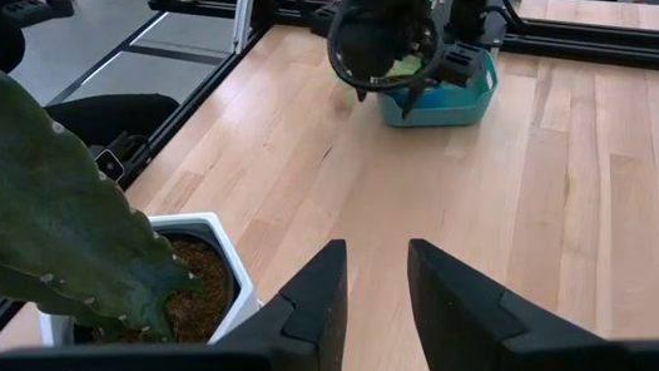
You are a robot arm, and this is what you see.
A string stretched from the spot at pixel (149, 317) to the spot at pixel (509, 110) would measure 19.6 inches.
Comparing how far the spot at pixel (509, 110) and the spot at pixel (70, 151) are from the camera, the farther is the spot at pixel (509, 110).
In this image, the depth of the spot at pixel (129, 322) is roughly 8.6 inches.
